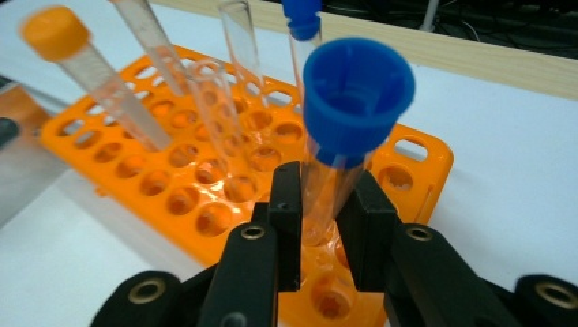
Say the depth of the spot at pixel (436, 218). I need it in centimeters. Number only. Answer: 18.7
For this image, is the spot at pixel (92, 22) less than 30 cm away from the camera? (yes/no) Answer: No
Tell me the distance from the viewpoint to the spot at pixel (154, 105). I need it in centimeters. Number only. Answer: 20.7
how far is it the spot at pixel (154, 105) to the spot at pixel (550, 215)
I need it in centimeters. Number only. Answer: 26.6
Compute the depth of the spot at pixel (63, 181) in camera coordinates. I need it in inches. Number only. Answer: 9.2
